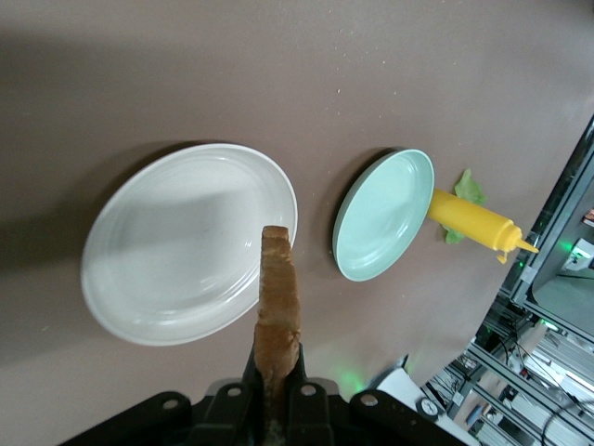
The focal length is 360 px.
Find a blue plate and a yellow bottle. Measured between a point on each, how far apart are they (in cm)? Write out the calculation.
Blue plate: pixel (382, 213), depth ~ 52.2 cm
Yellow bottle: pixel (481, 225), depth ~ 52.3 cm
Gap in the image plane ~ 14.6 cm
Depth gap = 52.3 - 52.2 = 0.1 cm
Straight-line distance = sqrt(gap in the image plane**2 + depth gap**2) = sqrt(14.6**2 + 0.1**2) = 14.6 cm
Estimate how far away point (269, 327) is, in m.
0.139
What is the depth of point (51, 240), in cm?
25.6
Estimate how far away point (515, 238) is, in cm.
50.3
